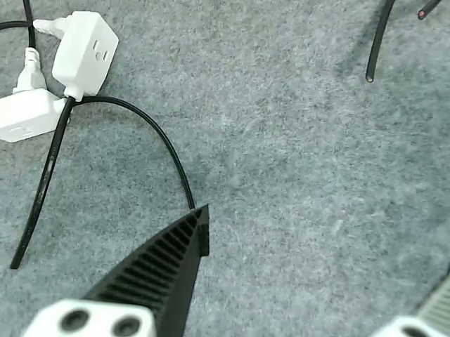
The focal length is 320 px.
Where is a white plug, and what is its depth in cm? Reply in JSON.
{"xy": [83, 59], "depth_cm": 19.6}
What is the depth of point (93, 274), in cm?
20.3
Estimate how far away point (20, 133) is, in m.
0.217
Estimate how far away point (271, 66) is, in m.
0.199
